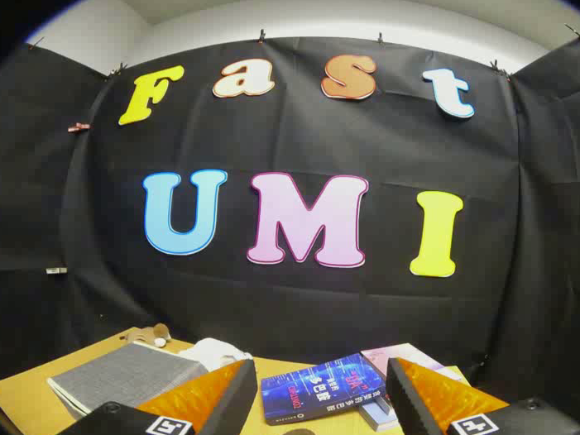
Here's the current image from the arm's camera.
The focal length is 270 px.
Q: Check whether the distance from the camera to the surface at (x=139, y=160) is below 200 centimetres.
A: yes
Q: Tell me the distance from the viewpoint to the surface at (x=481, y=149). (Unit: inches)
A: 29.1
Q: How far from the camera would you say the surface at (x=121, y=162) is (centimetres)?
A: 93.6
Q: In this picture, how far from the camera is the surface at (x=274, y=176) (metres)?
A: 0.818
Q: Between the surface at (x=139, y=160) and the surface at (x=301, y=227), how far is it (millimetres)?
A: 700
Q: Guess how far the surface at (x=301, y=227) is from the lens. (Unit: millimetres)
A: 800
